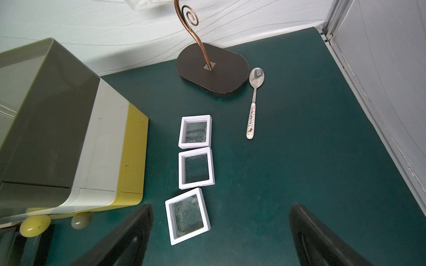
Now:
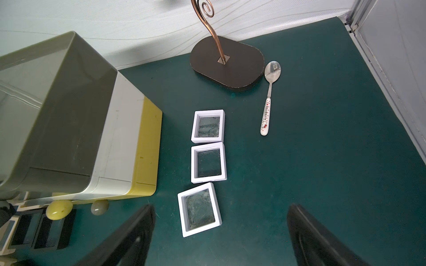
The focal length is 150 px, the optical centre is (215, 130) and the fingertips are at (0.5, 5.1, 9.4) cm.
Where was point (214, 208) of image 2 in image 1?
[202, 214]
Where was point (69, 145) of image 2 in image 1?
[46, 155]
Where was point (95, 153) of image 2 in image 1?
[76, 163]
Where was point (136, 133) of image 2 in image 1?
[121, 140]
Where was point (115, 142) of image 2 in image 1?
[98, 151]
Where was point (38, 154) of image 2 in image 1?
[11, 167]
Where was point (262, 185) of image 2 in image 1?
[249, 188]
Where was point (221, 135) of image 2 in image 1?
[208, 140]
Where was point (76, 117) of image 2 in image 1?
[54, 125]
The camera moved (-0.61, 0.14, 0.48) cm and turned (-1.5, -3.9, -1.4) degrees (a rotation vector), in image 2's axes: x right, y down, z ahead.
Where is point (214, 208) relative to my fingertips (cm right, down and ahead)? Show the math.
In image 1: (202, 214)
Lens distortion: small
With the camera's turn undone = (202, 214) rotated by (1.5, 3.9, 1.4) degrees = (210, 208)
Parallax in x = 210 - 214 = -4 px, too small to triangulate
Depth by eye ≈ 27.6 cm
Right of the camera ≈ -0.2 cm
Down from the camera ≈ 13.5 cm
Offset = (right, down, depth) - fingertips = (-0.2, 13.5, 27.6) - (0.5, 5.1, 9.4) = (-0.7, 8.4, 18.2) cm
Between the fingers? no
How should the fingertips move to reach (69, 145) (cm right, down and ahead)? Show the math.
In image 1: (46, 155)
Lens distortion: small
With the camera's turn undone = (46, 155) rotated by (1.5, 3.9, 1.4) degrees = (68, 146)
Parallax in x = 68 - 69 = -1 px, too small to triangulate
Depth by eye ≈ 17.5 cm
Right of the camera ≈ -17.2 cm
Down from the camera ≈ 1.6 cm
Offset = (right, down, depth) - fingertips = (-17.2, 1.6, 17.5) - (0.5, 5.1, 9.4) = (-17.7, -3.5, 8.1) cm
Between the fingers? no
